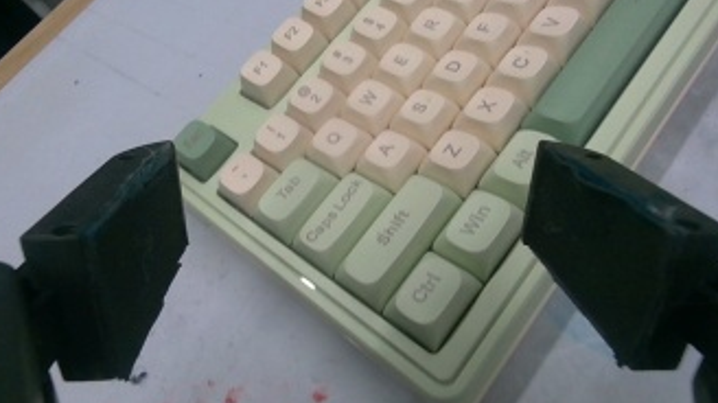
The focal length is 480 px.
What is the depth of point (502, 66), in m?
0.152
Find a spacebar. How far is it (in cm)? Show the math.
Location: (581, 97)
Opposite edges: (602, 15), (650, 50)
Span in the image = √((650 − 602)² + (50 − 15)²) = 59 px
Real span ≈ 1.8 cm
Depth = focal length × real span ÷ span in the image = 480 × 1.8 ÷ 59 = 14.6 cm
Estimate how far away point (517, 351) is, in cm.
13.7
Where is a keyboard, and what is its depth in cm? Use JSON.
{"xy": [467, 49], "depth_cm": 16.3}
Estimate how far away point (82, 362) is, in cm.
7.5
